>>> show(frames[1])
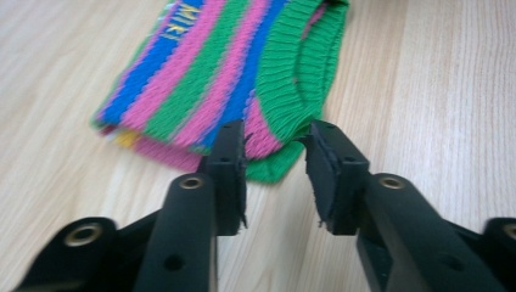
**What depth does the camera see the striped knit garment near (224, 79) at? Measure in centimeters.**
15.6 centimetres or so.

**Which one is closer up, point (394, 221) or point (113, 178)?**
Point (394, 221) is the nearer one.

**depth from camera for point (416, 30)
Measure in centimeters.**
Somewhere near 16.8 centimetres.

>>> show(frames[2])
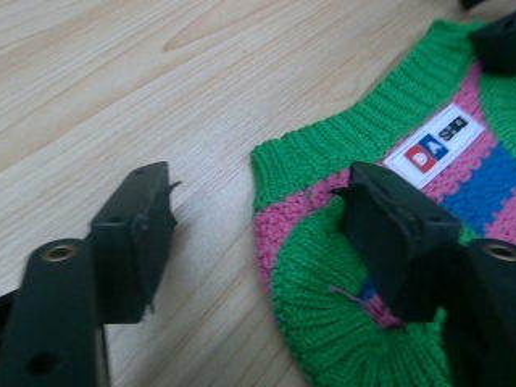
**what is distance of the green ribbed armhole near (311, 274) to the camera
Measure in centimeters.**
It's about 9.1 centimetres away.

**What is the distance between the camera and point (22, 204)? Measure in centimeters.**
Its depth is about 10.5 centimetres.

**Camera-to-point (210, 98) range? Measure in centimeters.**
Close to 12.9 centimetres.

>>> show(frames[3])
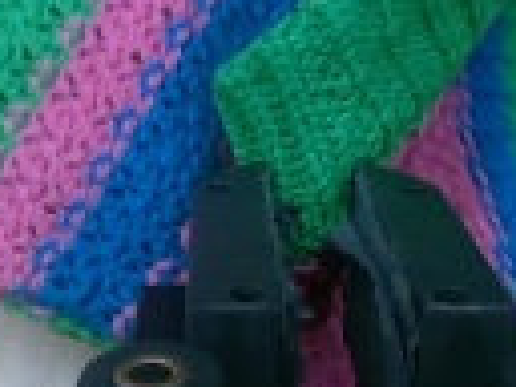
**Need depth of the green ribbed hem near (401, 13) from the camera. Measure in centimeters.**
10.8 centimetres, roughly.

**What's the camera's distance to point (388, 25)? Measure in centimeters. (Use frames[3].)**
10.8 centimetres.

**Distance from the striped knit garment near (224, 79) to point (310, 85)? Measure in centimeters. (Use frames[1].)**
That's roughly 5.1 centimetres.

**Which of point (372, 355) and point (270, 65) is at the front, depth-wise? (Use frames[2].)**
The closer one is point (372, 355).

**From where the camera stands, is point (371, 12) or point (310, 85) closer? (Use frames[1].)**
Point (310, 85) is in front.

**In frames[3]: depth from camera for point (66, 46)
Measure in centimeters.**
Around 11.3 centimetres.

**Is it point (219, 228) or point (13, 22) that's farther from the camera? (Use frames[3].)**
Point (13, 22), it's more distant.

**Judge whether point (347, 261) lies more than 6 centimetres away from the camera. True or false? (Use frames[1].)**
true

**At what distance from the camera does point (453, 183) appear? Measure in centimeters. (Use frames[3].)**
It's 11.5 centimetres away.

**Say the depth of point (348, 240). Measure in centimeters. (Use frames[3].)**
Close to 9.9 centimetres.

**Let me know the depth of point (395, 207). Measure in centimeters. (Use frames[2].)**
Point (395, 207) sits about 7.6 centimetres away.

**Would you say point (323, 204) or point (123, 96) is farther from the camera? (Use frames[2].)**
point (123, 96)

